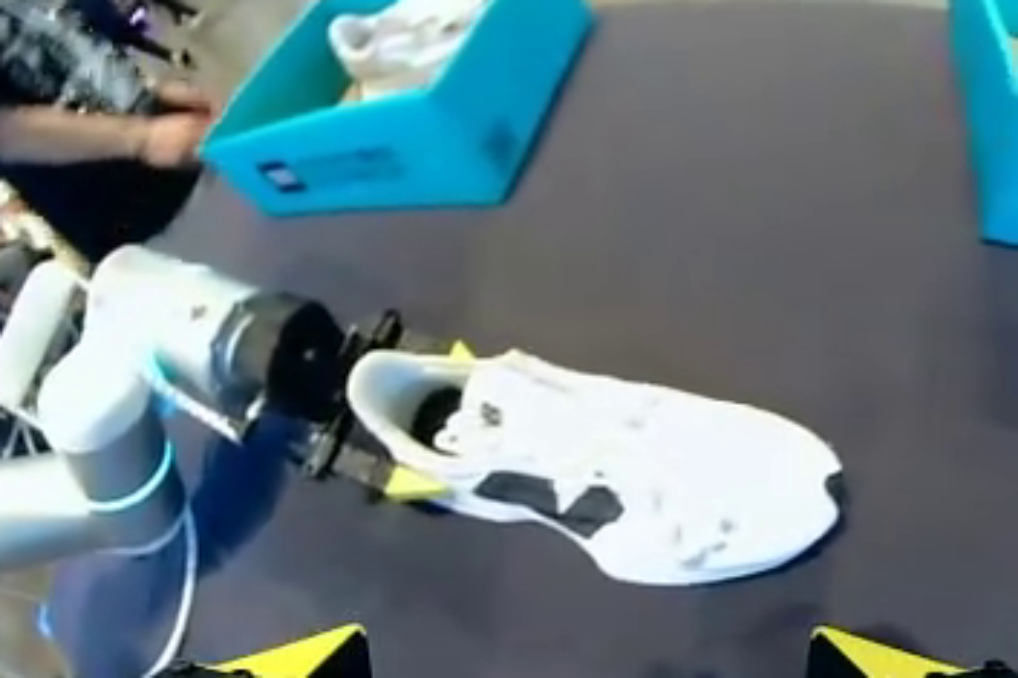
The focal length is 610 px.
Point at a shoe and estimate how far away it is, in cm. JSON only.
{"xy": [676, 486], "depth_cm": 30.7}
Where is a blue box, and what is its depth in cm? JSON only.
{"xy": [445, 142], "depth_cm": 45.9}
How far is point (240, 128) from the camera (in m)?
0.586
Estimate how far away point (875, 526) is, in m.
0.333
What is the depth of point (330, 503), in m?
0.465
